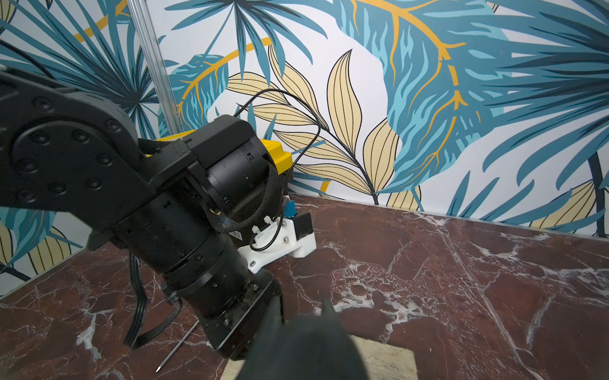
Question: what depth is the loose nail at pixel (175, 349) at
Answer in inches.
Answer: around 11.4 inches

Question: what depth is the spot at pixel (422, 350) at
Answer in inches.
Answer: around 10.8 inches

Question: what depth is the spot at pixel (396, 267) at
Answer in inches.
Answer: around 15.2 inches

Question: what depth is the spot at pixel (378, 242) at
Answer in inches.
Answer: around 17.4 inches

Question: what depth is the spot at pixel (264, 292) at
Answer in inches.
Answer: around 7.0 inches

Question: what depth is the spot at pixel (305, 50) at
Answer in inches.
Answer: around 19.8 inches

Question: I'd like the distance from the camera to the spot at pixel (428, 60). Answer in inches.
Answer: around 16.9 inches

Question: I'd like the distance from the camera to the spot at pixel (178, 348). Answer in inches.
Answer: around 11.6 inches

